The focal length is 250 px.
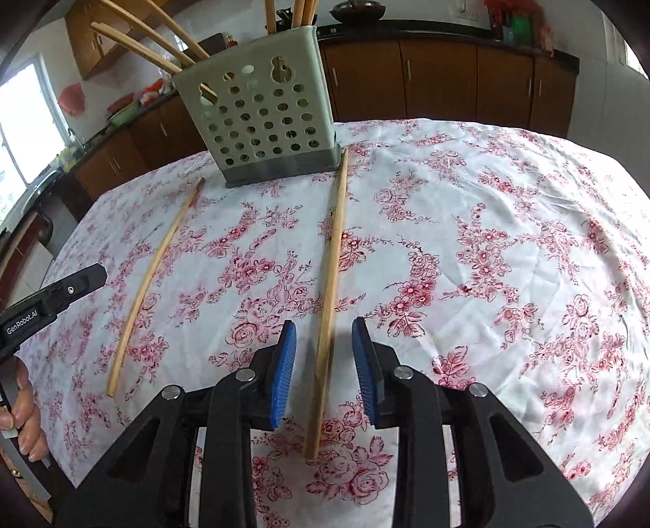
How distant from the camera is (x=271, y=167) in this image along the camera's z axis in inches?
9.31

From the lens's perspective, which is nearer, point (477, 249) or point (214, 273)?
point (477, 249)

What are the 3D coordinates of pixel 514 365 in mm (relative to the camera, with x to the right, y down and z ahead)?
(100, 53, 95)

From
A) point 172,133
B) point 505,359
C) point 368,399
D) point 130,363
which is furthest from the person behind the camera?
point 172,133

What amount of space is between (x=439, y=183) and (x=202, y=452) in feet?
0.859

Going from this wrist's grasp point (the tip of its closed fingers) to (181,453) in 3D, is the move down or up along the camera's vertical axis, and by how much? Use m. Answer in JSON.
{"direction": "down", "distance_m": 0.019}

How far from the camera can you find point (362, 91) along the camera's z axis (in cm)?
106.9

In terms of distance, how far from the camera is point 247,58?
142 mm

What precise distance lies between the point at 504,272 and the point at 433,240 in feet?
0.177

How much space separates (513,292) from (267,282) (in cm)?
15.7

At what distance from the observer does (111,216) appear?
1.060 feet

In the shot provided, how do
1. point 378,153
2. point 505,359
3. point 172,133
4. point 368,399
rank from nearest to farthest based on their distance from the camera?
point 368,399
point 505,359
point 378,153
point 172,133

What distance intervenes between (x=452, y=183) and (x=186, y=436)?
0.243 meters

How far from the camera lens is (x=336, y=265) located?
157mm

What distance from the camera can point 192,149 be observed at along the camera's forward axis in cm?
142.5

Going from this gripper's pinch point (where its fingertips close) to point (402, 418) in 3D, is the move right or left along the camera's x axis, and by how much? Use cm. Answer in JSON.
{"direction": "right", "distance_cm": 2.3}

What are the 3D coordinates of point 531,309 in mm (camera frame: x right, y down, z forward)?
(123, 27, 109)

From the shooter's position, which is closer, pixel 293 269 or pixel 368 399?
pixel 368 399

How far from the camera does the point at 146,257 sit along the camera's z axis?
0.700 ft

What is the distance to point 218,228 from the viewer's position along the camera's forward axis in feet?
0.696

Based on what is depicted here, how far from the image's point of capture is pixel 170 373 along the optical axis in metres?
0.130

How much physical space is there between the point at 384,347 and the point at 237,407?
59 mm

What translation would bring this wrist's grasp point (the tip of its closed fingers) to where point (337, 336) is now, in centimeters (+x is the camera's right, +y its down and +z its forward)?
(0.6, 0.2, 0.1)

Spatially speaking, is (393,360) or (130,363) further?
(130,363)

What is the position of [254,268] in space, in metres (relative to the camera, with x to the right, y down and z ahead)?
(-0.050, 0.003, 0.172)

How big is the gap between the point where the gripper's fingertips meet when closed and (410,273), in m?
0.061

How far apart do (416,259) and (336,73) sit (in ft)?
4.214
